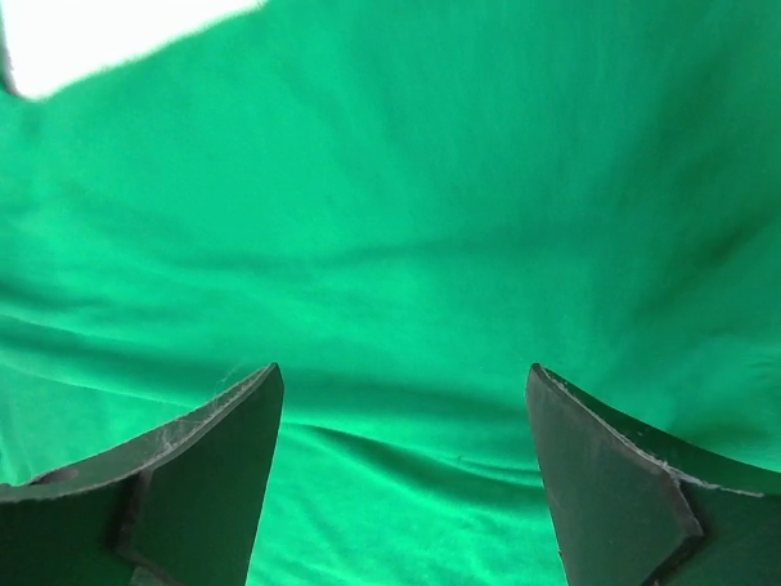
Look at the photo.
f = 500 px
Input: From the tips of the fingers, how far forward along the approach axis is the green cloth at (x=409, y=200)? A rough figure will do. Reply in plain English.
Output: Around 0.08m to go.
